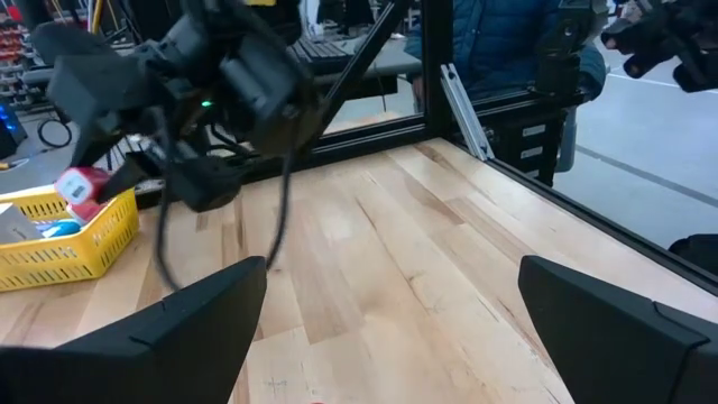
1. Am I, at my fingertips, closer than 80 centimeters to the yellow tray located at x=68, y=258? (yes/no)
Yes.
